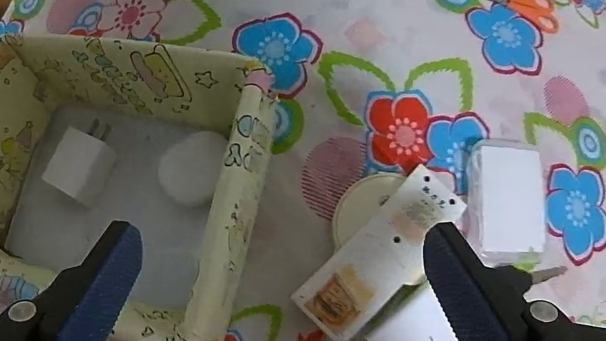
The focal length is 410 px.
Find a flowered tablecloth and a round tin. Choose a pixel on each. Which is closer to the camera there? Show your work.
Flowered tablecloth: pixel (417, 36), depth ≈ 34.0 cm
Round tin: pixel (360, 204), depth ≈ 26.7 cm
Depths: 26.7 < 34.0
Closer to the camera: round tin
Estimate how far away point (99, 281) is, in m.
0.084
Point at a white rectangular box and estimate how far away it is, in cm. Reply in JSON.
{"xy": [508, 198], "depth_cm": 24.2}
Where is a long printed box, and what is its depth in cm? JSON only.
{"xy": [378, 254], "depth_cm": 23.1}
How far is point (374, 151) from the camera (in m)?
0.293
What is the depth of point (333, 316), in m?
0.215
